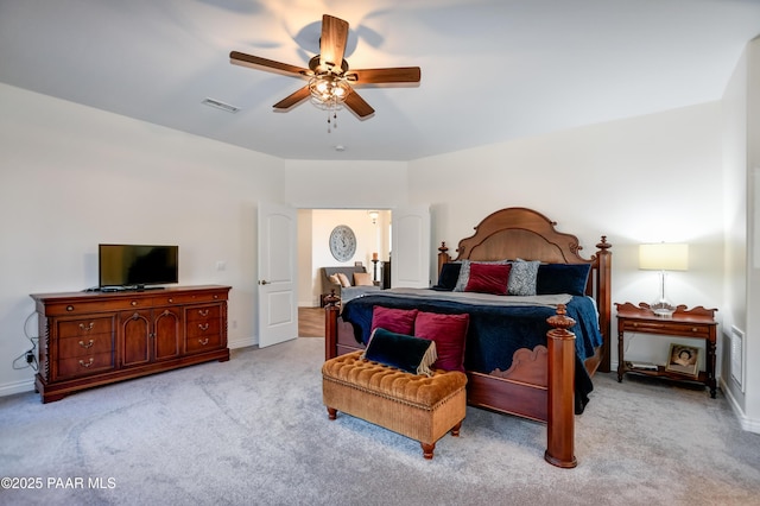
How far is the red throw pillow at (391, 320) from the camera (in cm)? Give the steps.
Endpoints: (372, 318), (414, 322)
True size ~ 34.3 cm
Size in pixels = sqrt((414 - 372)**2 + (322 - 318)**2) = 42 px
Focal length ~ 380 px
Depth = focal length * true size / size in pixels = 380 * 34.3 / 42 = 310.3 cm
